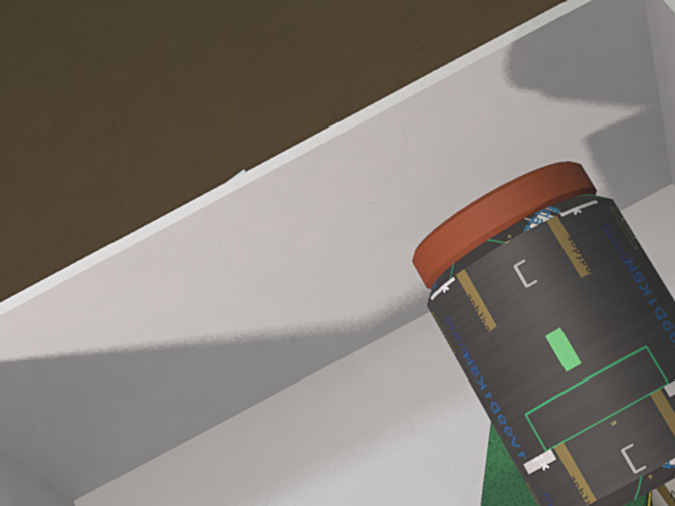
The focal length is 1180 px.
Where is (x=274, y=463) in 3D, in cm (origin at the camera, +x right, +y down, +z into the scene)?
(-3.5, 11.6, 65.2)

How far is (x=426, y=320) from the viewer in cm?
66.9

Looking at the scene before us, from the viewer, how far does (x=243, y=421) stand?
0.672 m

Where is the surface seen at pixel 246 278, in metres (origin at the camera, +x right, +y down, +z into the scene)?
(-0.045, 0.013, 0.590)

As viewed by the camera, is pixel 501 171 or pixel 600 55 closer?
pixel 600 55

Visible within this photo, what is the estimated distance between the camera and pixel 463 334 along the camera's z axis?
430 mm

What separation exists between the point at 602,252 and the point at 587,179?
0.122 ft

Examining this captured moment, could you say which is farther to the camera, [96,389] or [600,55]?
[96,389]

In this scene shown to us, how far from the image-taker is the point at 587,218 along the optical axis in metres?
0.420

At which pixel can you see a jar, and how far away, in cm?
[574, 341], 40.5 cm

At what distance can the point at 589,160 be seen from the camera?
62.1 cm

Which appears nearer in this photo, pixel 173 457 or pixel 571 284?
pixel 571 284

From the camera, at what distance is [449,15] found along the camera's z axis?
5.540 ft

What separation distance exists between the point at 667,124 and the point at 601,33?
0.286 feet

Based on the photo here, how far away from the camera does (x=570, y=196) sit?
428mm

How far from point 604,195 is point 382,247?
133 millimetres

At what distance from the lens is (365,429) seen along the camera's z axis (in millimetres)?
645

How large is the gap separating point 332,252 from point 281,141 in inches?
42.42
